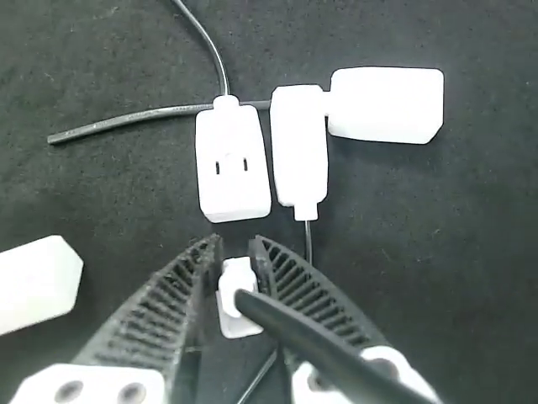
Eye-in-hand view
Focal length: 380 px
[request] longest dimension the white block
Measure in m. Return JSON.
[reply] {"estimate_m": 0.06}
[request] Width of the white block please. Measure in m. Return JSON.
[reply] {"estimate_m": 0.02}
